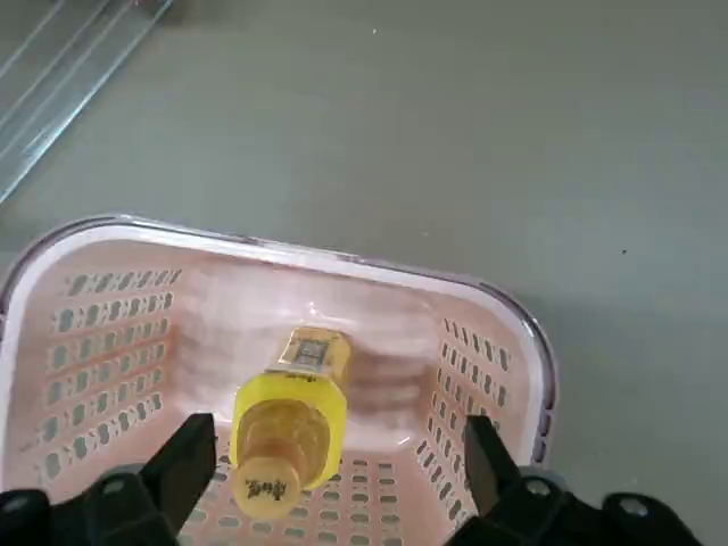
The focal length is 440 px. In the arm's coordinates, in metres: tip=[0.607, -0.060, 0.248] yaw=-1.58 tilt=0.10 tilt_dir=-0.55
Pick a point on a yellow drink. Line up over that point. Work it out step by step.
Yellow drink: at (283, 428)
Spot straight below the gripper: (347, 323)
Error right in the picture ~ -0.030 m
Error up in the picture ~ -0.022 m
Picture right, in the arm's axes = (cos(yaw), sin(yaw)) = (cos(-1.58), sin(-1.58)) = (-0.009, -1.000)
Picture up, in the arm's axes = (-sin(yaw), cos(yaw)) = (1.000, -0.009)
Move = error right * picture right + error up * picture up = -0.030 * (-0.009, -1.000) + (-0.022) * (1.000, -0.009) = (-0.022, 0.030) m
New position = tip + move = (0.607, -0.060) + (-0.022, 0.030) = (0.585, -0.030) m
Distance to move = sqrt((-0.022)**2 + 0.030**2) = 0.037 m
Lined up to begin with (within 0.02 m)? 0.037 >= 0.02, so no
